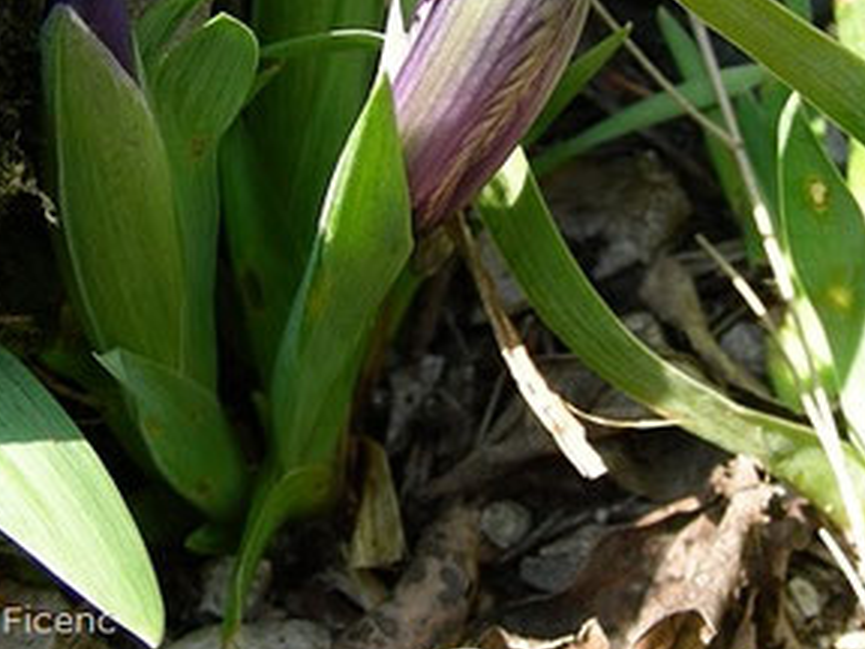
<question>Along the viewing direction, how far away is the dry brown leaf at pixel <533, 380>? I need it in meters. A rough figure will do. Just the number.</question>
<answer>0.35</answer>
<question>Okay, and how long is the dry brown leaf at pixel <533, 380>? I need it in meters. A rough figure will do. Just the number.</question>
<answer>0.03</answer>
